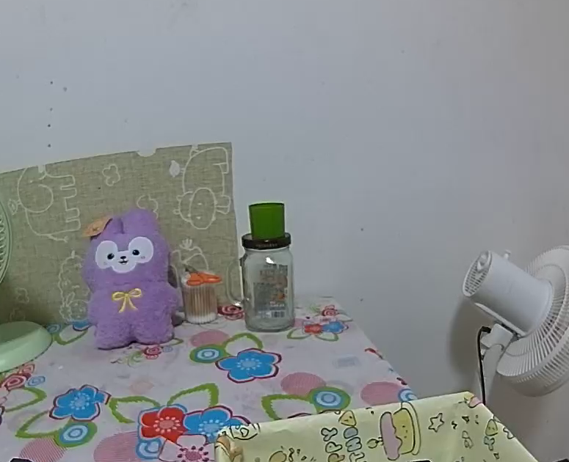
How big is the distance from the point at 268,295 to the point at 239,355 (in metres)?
0.104

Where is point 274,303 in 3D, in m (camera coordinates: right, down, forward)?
(-0.014, 0.105, 0.653)

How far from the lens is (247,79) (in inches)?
28.79

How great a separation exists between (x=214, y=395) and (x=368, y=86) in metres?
0.583

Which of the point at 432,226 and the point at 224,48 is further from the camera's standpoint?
the point at 432,226

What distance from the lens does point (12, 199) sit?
67.5cm

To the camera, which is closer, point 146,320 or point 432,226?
point 146,320

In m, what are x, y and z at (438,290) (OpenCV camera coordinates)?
(0.312, 0.106, 0.872)

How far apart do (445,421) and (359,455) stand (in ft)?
0.233

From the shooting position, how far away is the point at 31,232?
0.691m

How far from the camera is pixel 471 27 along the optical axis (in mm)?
795

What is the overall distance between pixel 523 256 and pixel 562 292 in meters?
0.231

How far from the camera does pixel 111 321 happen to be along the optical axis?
60.8cm

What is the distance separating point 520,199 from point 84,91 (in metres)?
0.855

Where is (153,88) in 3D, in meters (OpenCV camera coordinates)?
(-0.204, -0.243, 0.702)

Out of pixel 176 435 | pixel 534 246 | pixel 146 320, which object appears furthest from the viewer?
pixel 534 246

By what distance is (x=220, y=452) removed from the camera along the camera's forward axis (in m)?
0.242

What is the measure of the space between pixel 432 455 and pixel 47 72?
75.5cm

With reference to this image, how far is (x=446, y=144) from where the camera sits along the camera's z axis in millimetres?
823

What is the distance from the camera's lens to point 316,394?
1.588 ft

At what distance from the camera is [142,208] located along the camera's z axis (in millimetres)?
731

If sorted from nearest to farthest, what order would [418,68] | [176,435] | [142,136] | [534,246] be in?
[176,435] → [142,136] → [418,68] → [534,246]
